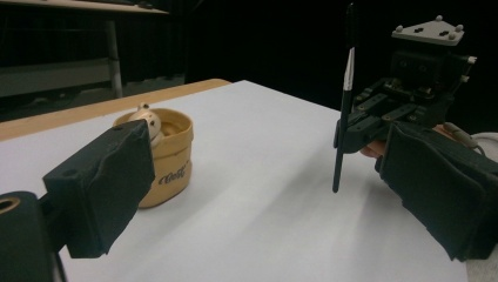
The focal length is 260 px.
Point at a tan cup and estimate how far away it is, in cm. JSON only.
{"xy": [172, 149], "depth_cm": 24.2}
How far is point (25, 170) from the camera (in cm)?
28.1
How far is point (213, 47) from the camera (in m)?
1.391
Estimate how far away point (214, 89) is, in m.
0.618
